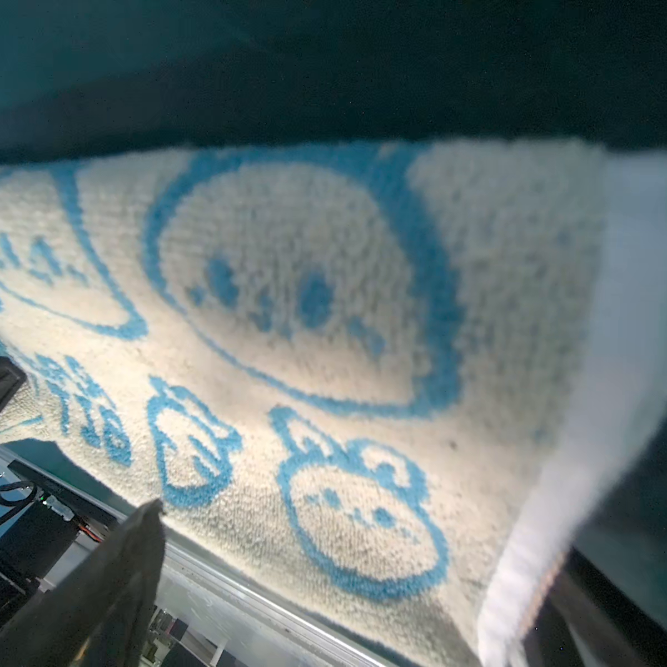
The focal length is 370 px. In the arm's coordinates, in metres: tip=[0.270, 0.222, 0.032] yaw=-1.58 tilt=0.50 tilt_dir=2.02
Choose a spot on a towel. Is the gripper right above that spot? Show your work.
Towel: at (233, 351)
Spot straight below the gripper: (352, 447)
Gap right in the picture ≈ -0.020 m
Gap up in the picture ≈ 0.046 m
Picture right, in the arm's axes = (cos(yaw), sin(yaw)) = (cos(-1.58), sin(-1.58)) = (-0.009, -1.000)
Picture up, in the arm's axes = (-sin(yaw), cos(yaw)) = (1.000, -0.009)
Move = gap right × picture right + gap up × picture up = -0.020 × (-0.009, -1.000) + 0.046 × (1.000, -0.009) = (0.046, 0.020) m
Target = tip + move = (0.270, 0.222) + (0.046, 0.020) = (0.316, 0.242) m
Length of the move = √(0.046² + 0.020²) = 0.050 m
Lined up (within 0.02 m)? 0.050 ≥ 0.02, so no
